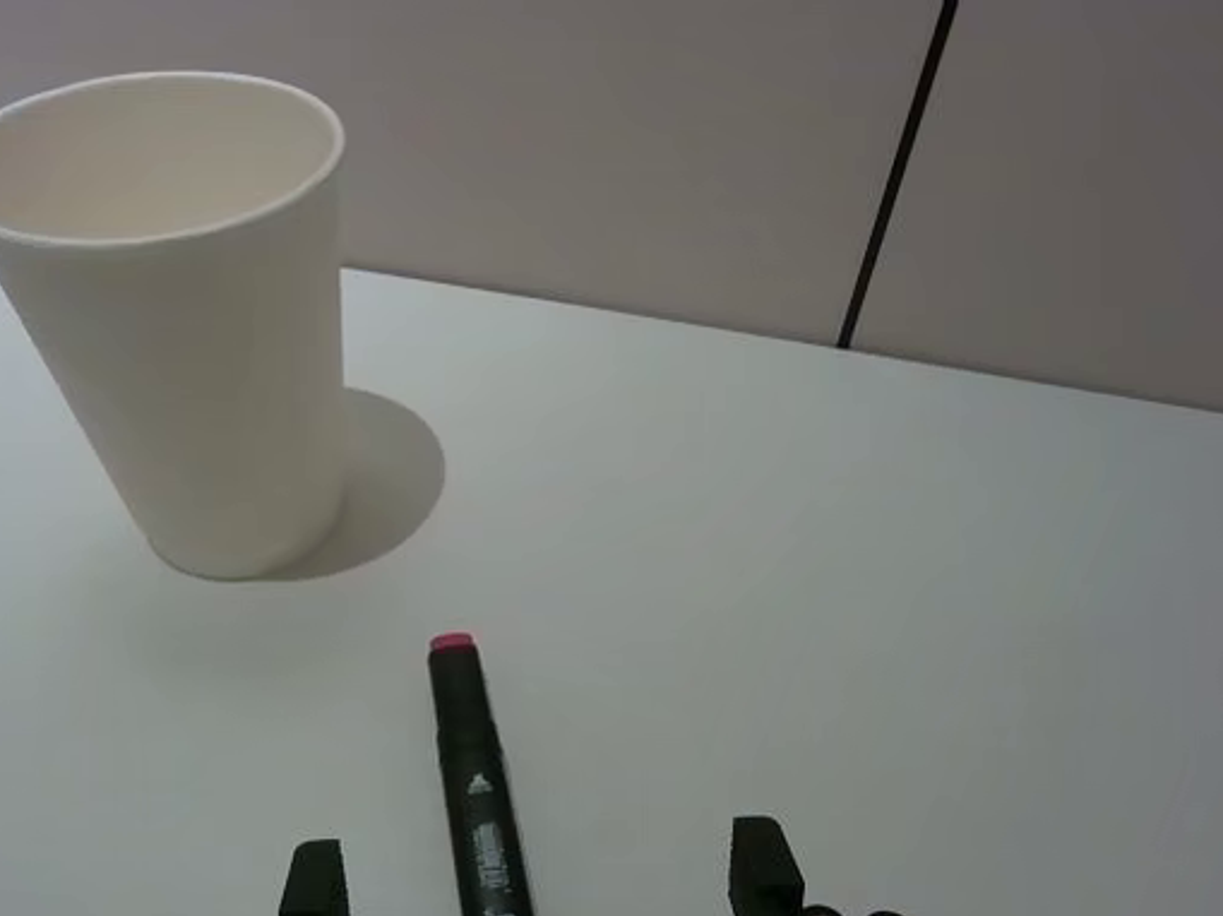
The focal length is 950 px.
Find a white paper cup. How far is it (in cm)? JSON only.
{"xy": [181, 320], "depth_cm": 20.0}
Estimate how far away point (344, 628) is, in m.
0.266
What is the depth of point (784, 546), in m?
0.286
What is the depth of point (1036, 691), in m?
0.252
